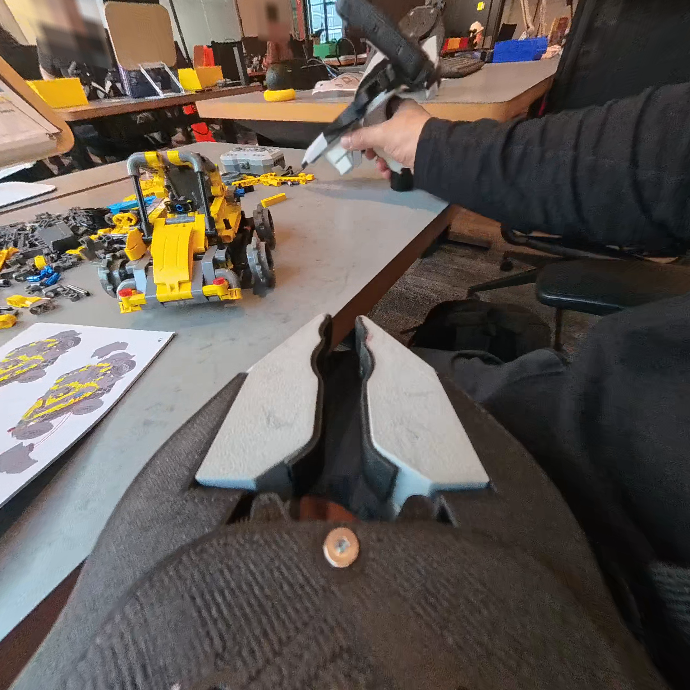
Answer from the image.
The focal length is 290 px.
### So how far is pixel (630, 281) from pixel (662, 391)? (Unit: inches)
9.2 inches.

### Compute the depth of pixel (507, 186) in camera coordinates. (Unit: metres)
0.282 metres.

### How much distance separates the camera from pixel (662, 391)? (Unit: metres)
0.129 metres.

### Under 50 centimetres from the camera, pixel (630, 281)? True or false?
True.

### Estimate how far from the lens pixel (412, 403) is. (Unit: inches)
3.3 inches.

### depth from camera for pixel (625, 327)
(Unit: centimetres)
16.7 centimetres.

